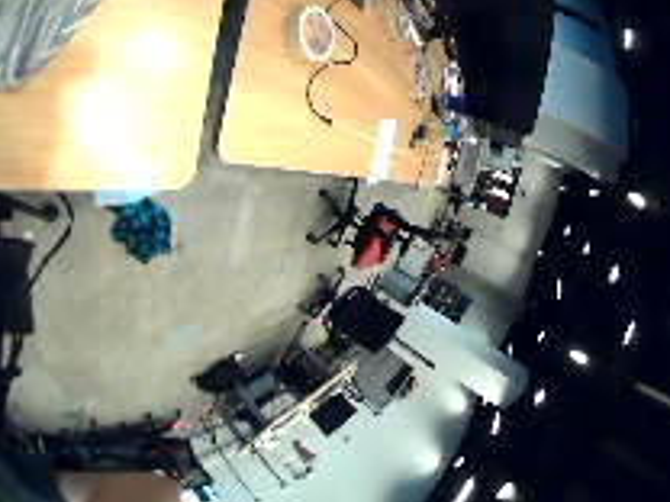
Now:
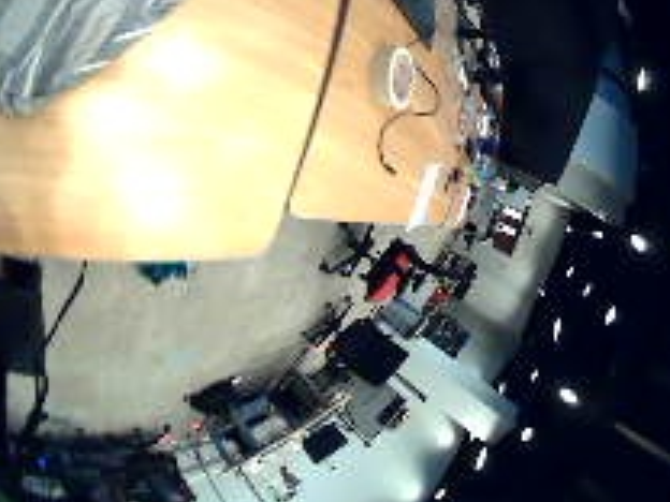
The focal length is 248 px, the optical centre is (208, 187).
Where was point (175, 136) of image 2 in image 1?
[103, 91]
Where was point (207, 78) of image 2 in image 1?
[122, 51]
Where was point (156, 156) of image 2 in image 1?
[92, 105]
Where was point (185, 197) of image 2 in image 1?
[116, 133]
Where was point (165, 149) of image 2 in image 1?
[98, 100]
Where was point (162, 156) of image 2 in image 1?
[96, 104]
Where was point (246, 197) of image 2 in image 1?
[165, 133]
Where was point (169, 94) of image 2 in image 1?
[96, 64]
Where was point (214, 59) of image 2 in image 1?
[125, 38]
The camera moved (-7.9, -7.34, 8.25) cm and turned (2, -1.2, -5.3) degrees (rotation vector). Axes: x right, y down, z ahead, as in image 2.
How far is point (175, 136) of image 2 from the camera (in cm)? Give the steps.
Match in image 1: (103, 91)
Lens distortion: too large to triangulate
Depth ≈ 18.6 cm
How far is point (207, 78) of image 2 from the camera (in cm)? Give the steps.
Match in image 1: (122, 51)
Lens distortion: too large to triangulate
Depth ≈ 18.2 cm
